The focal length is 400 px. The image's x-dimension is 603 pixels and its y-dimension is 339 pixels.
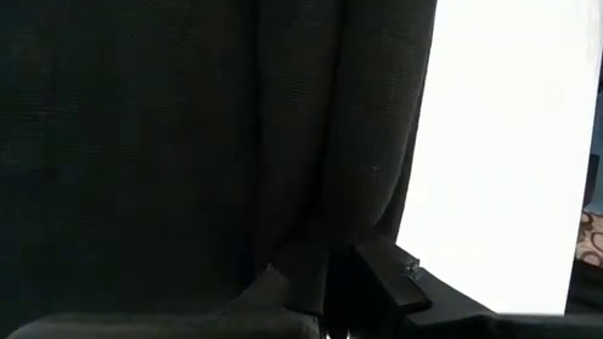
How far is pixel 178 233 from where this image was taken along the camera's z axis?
94 millimetres

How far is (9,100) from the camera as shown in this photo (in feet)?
0.23

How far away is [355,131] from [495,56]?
89mm

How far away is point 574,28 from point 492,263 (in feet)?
0.38

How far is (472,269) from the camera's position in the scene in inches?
6.85

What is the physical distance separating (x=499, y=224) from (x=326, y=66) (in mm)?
128

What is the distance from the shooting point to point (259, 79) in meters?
0.10

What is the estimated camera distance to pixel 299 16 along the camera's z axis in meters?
0.09

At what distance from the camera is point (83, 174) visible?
80 millimetres

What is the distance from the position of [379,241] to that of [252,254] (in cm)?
3.6

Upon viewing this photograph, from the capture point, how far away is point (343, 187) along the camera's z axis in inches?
4.02

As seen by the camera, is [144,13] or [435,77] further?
[435,77]

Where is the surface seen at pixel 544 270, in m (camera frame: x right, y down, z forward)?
(0.133, 0.055, 0.216)

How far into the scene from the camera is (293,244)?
3.43 inches

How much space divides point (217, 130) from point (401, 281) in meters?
0.05

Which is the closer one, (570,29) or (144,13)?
(144,13)

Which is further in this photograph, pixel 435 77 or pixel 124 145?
pixel 435 77

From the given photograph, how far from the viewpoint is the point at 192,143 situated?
9.2 centimetres

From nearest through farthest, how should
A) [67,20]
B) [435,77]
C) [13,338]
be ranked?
[13,338], [67,20], [435,77]

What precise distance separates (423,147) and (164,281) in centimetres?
9.6

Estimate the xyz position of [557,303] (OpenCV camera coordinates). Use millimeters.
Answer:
(151, 79, 233)

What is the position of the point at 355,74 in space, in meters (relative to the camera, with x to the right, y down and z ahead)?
(0.013, -0.024, 0.098)

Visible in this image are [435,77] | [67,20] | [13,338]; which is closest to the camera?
[13,338]
